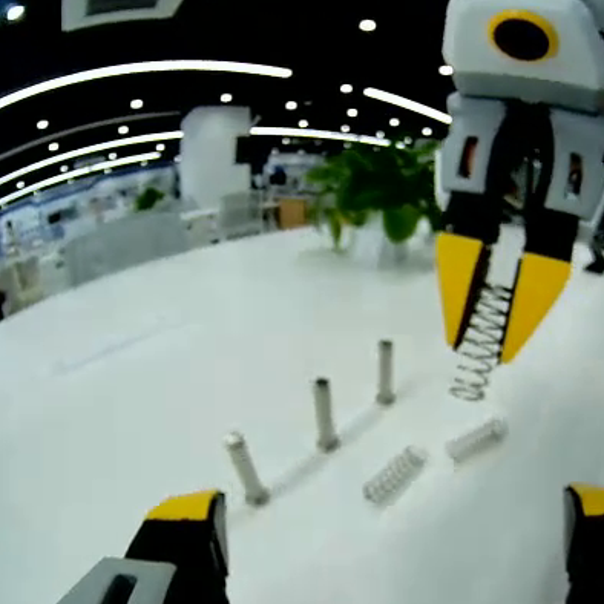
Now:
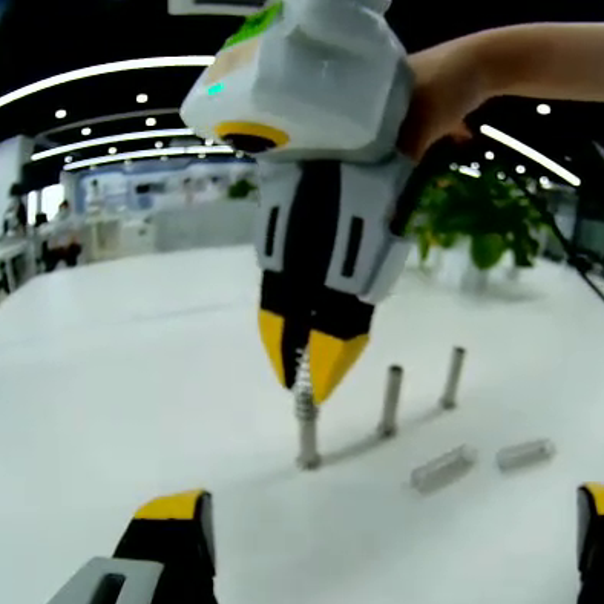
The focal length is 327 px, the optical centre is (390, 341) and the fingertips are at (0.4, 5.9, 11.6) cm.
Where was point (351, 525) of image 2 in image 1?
[315, 555]
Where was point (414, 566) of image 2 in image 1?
[388, 584]
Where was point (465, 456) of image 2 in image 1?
[414, 456]
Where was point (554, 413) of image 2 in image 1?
[497, 390]
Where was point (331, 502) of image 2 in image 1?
[289, 531]
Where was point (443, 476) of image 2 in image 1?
[396, 482]
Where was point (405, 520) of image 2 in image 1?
[367, 535]
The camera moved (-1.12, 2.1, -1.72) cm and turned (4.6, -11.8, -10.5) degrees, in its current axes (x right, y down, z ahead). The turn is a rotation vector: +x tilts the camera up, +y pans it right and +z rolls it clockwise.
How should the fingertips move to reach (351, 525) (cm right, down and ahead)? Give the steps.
Same point in image 1: (315, 555)
Lens distortion: too large to triangulate
Estimated depth: about 16.9 cm
Right of the camera: about -2.2 cm
Down from the camera: about 10.7 cm
Offset = (right, down, depth) - fingertips = (-2.2, 10.7, 16.9) - (0.4, 5.9, 11.6) = (-2.6, 4.8, 5.3) cm
If I closed now, would that point be between the fingertips? no
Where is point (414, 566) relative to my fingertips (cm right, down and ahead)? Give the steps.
Same point in image 1: (388, 584)
Lens distortion: too large to triangulate
Estimated depth: about 14.7 cm
Right of the camera: about 1.3 cm
Down from the camera: about 12.2 cm
Offset = (right, down, depth) - fingertips = (1.3, 12.2, 14.7) - (0.4, 5.9, 11.6) = (0.9, 6.3, 3.1) cm
If I closed now, would that point be between the fingertips? no
